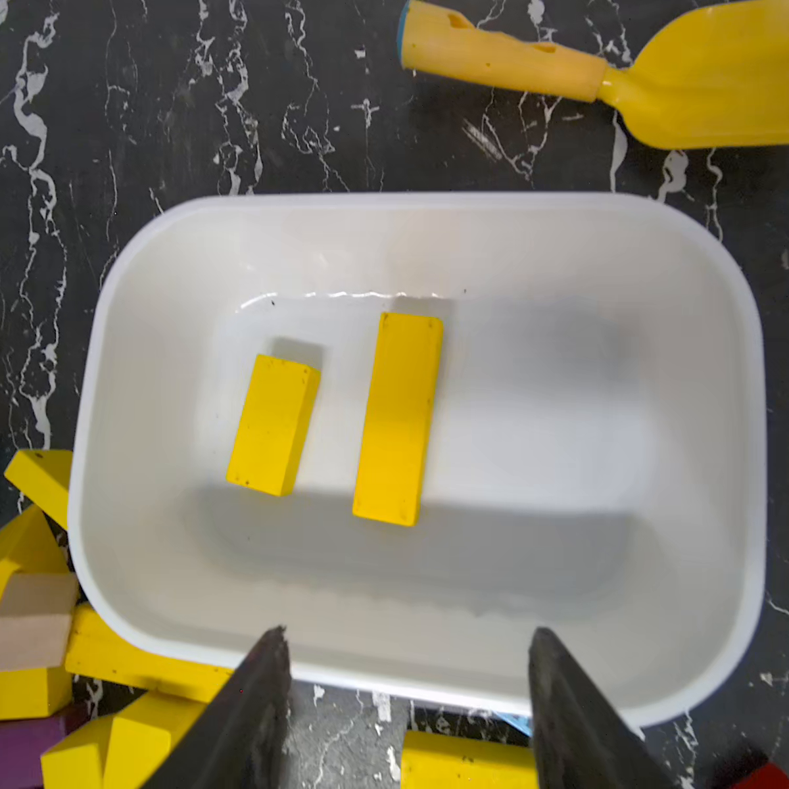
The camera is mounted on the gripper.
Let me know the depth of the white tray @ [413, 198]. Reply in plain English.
Seen from the camera, the white tray @ [413, 198] lies at a depth of 16.4 centimetres.
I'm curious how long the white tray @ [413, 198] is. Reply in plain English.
Measured end to end, the white tray @ [413, 198] is approximately 24.5 centimetres.
